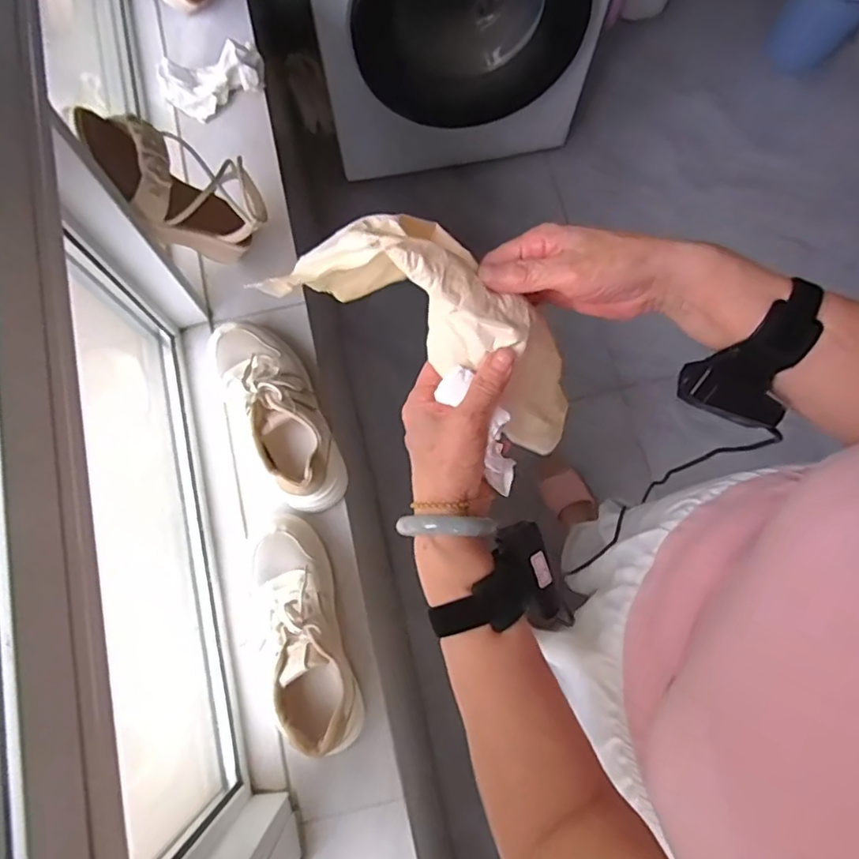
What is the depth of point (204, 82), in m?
0.794
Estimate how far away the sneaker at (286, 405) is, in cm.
69.3
